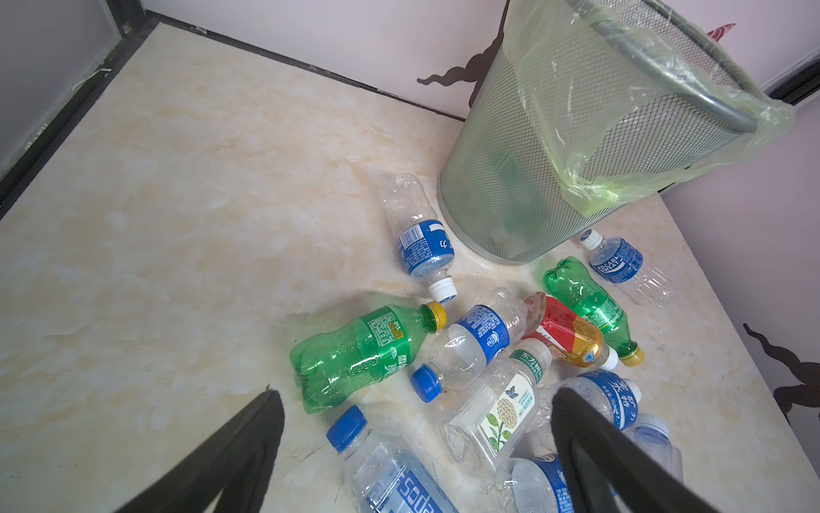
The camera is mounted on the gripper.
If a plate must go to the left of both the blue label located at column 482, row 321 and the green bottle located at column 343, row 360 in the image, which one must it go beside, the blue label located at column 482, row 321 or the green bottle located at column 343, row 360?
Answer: the green bottle
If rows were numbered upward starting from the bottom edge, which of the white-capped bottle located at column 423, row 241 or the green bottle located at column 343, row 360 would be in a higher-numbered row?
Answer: the white-capped bottle
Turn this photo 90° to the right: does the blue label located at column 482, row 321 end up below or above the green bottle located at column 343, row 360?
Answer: below
